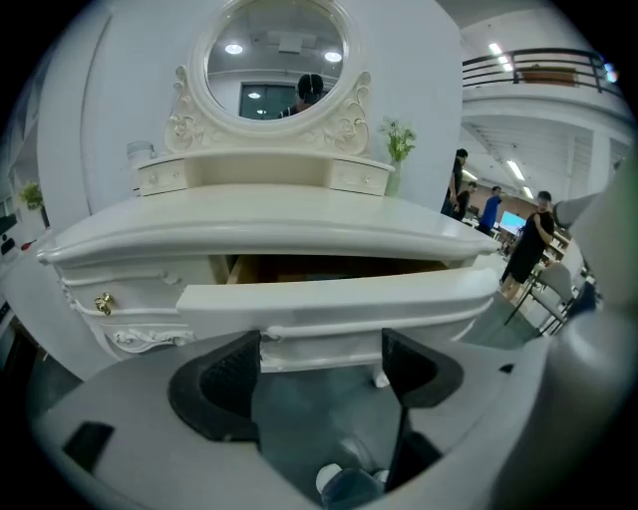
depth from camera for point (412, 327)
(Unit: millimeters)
The camera is 85mm from point (412, 327).
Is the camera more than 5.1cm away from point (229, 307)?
yes
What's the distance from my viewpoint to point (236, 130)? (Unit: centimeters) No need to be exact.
I'd say 32cm.
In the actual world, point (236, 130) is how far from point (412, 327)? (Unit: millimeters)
Straight line: 559mm.
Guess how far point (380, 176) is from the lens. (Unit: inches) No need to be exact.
It's roughly 15in from the lens.
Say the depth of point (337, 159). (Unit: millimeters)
Its depth is about 338mm.
